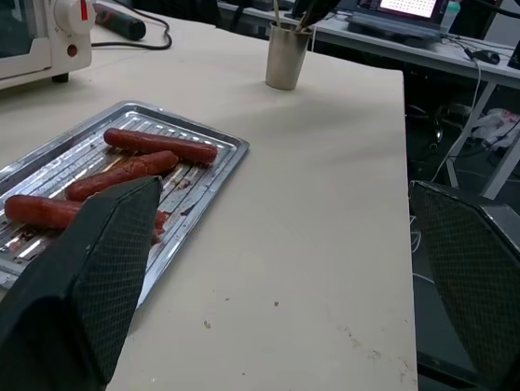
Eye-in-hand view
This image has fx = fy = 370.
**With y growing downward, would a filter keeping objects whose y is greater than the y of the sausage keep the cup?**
no

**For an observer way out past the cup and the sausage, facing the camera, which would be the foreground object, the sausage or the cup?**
the cup

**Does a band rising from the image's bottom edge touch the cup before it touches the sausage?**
no

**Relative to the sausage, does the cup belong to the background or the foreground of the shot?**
the background

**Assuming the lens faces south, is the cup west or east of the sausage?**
west

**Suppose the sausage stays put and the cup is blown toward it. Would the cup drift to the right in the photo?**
no

